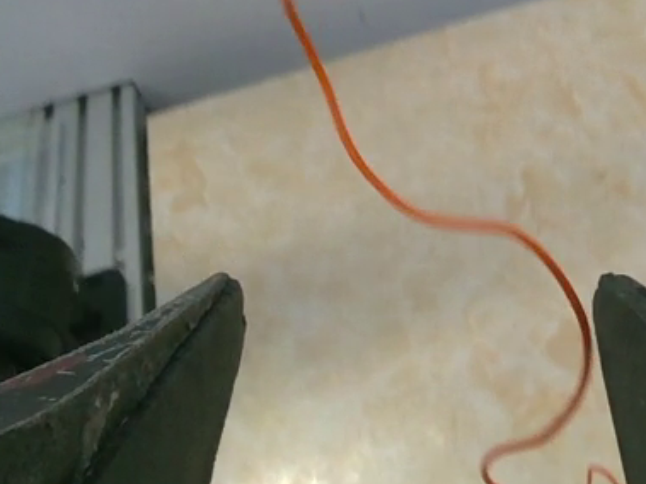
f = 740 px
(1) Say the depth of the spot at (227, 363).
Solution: 14.4 cm
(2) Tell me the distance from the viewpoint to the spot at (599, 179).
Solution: 48.6 cm
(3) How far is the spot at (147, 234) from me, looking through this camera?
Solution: 56.7 cm
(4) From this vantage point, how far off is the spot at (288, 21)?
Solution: 65.5 cm
